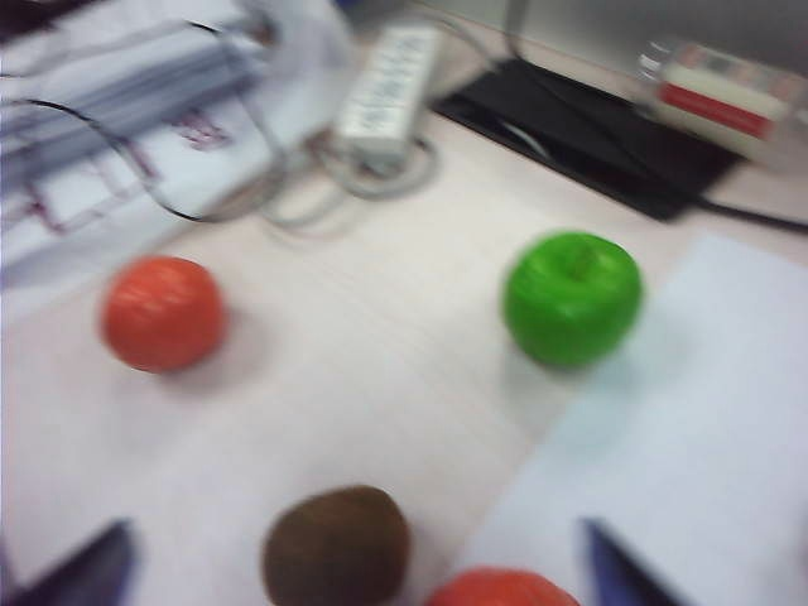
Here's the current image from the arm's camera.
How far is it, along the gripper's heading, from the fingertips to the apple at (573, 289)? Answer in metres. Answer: 0.207
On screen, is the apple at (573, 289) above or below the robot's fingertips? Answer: above
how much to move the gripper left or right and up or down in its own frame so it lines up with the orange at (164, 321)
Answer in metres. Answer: 0.145 to the left, then 0.111 down
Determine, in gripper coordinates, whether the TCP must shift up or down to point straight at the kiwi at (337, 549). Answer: down
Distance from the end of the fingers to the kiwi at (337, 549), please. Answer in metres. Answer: 0.182
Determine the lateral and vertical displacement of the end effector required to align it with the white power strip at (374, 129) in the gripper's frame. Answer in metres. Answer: 0.030 to the left, then 0.046 down
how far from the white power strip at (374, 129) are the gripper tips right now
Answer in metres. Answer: 0.421
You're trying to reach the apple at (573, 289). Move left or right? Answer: right
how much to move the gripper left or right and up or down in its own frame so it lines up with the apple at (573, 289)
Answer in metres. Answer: 0.092 to the right, then 0.075 down
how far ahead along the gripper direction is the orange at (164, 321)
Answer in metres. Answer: 0.226
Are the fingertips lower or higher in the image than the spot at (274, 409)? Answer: lower
